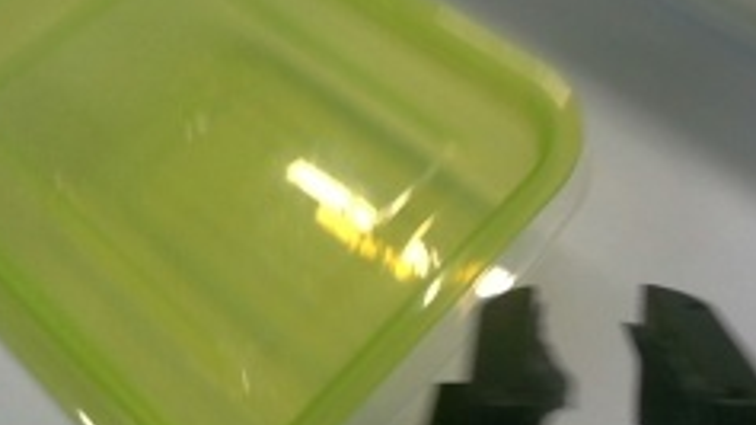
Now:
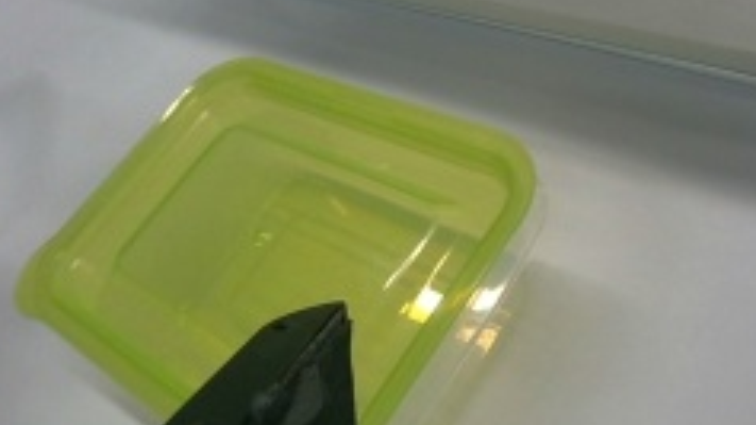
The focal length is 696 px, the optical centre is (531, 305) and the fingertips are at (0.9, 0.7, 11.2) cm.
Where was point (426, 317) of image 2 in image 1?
[414, 287]
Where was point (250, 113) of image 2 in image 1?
out of view
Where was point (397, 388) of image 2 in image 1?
[371, 370]
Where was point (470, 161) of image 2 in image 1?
[498, 99]
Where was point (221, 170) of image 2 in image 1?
[147, 15]
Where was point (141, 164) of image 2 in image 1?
out of view
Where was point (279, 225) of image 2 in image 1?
[212, 103]
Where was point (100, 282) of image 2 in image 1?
out of view
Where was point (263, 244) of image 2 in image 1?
[190, 125]
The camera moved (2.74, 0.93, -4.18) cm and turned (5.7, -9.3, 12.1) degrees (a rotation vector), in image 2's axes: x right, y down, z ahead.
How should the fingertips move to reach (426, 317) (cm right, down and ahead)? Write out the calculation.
In image 1: (414, 287)
Lens distortion: small
Corrected for the turn = (414, 287) rotated by (-5.7, 9.3, -12.1) degrees = (533, 369)
Shift in x = 533 - 426 = 107 px
Pixels from centre = 533 - 531 = 2 px
Depth = (focal length * move right - pixels from centre * move ahead) / shift = (696 * 2.74 - 2 * (-4.18)) / 107 = (1907.04 - (-8.36)) / 107 = 1915.4 / 107 = 17.9 cm
Right of the camera = (x - centre x) * depth / focal length = (426 - 531) * 17.9 / 696 = -2.7 cm
Down from the camera = (y - centre y) * depth / focal length = (317 - 305) * 17.9 / 696 = 0.3 cm
Offset = (right, down, depth) - fingertips = (-2.7, 0.3, 17.9) - (0.9, 0.7, 11.2) = (-3.6, -0.4, 6.7) cm
Between the fingers? no
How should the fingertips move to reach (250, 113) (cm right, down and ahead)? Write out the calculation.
In image 1: out of view, so can't triangulate
Estimated depth: about 24.2 cm
Right of the camera = (x - centre x) * depth / focal length = (250 - 531) * 24.2 / 696 = -9.8 cm
Down from the camera = (y - centre y) * depth / focal length = (113 - 305) * 24.2 / 696 = -6.7 cm
Offset = (right, down, depth) - fingertips = (-9.8, -6.7, 24.2) - (0.9, 0.7, 11.2) = (-10.7, -7.4, 13.0) cm
Between the fingers? no
